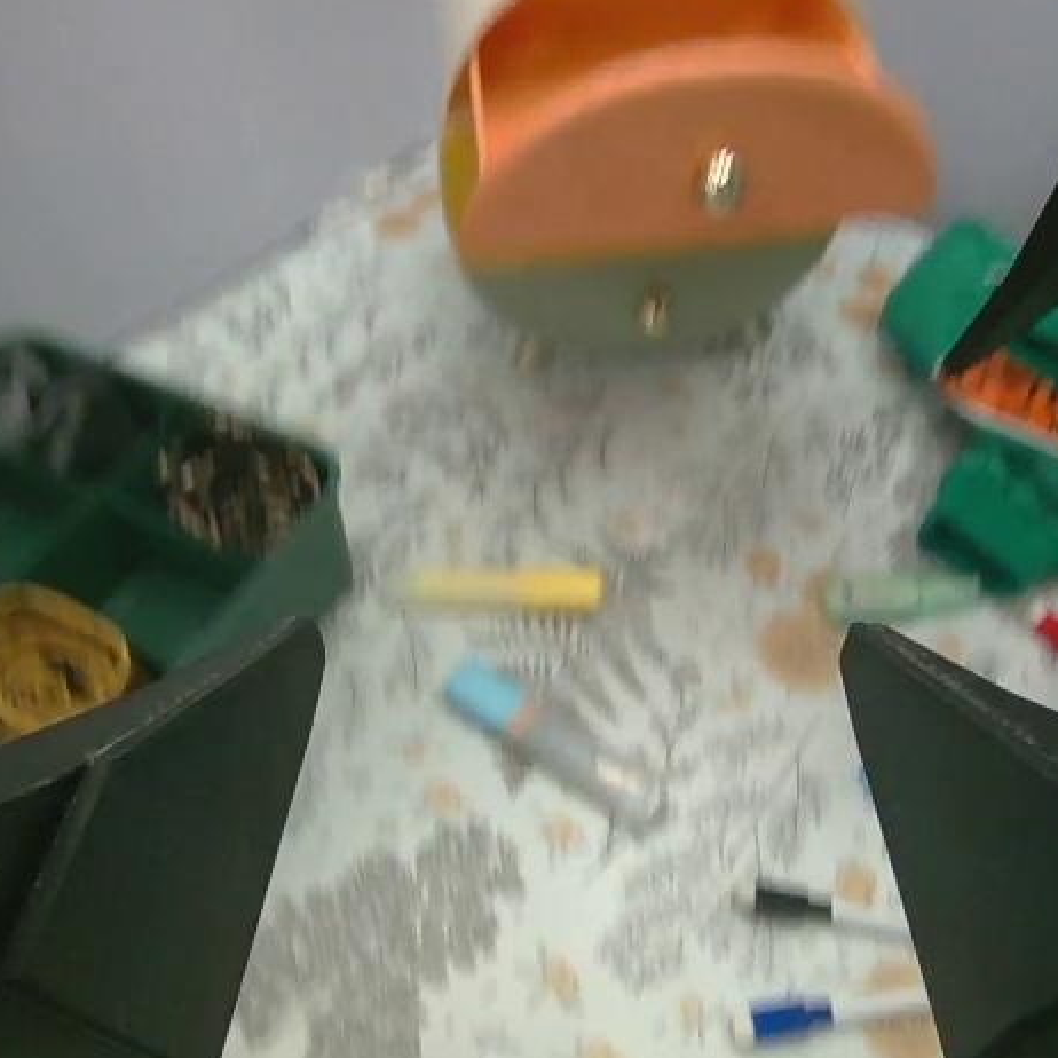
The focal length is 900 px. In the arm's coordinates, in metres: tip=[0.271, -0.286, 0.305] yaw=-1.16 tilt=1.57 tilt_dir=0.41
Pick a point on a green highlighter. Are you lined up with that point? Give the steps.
Green highlighter: at (859, 598)
Where the gripper would land if it went straight down: (573, 1016)
Error right in the picture ≈ 0.145 m
Error up in the picture ≈ 0.193 m
Picture right, in the arm's axes = (cos(yaw), sin(yaw)) = (cos(-1.16), sin(-1.16)) = (0.399, -0.917)
Picture up, in the arm's axes = (-sin(yaw), cos(yaw)) = (0.917, 0.399)
Move = error right × picture right + error up × picture up = 0.145 × (0.399, -0.917) + 0.193 × (0.917, 0.399) = (0.235, -0.056) m
New position = tip + move = (0.271, -0.286) + (0.235, -0.056) = (0.506, -0.342) m
Length of the move = √(0.235² + (-0.056)²) = 0.242 m
Lined up (within 0.02 m)? 0.242 ≥ 0.02, so no
